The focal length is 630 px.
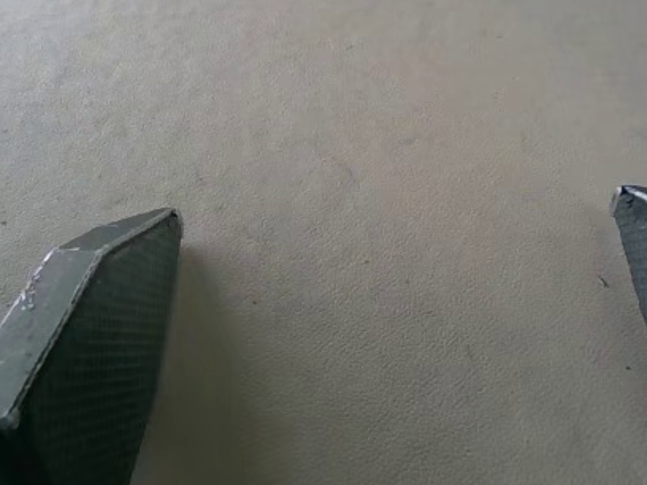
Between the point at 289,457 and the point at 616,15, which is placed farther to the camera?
the point at 616,15

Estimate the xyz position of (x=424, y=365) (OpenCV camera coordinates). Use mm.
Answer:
(16, 19, 98)

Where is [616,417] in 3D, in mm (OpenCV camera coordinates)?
(44, 26, 94)

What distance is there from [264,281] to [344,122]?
0.038m

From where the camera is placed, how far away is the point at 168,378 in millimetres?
97

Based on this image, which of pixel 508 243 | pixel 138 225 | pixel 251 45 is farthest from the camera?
pixel 251 45

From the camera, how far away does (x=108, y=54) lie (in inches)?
5.13

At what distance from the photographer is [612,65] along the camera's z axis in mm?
135

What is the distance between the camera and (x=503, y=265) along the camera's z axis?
0.107 m

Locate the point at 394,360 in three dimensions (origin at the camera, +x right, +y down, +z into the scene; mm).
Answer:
(11, 18, 98)

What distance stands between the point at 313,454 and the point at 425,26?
9.6 centimetres

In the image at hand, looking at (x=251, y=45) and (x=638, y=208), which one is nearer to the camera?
(x=638, y=208)

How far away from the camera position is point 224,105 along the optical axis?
0.125 metres

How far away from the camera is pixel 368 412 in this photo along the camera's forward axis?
9.4 cm

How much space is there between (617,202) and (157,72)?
3.60 inches

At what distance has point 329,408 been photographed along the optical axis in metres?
0.095

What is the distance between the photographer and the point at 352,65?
132 millimetres

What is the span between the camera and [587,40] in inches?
5.46

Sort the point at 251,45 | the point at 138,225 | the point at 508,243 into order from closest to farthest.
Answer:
the point at 138,225 < the point at 508,243 < the point at 251,45

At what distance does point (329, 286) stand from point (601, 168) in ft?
0.194

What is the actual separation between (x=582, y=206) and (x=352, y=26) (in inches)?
2.53

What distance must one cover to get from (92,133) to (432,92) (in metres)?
0.068

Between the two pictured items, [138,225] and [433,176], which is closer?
[138,225]
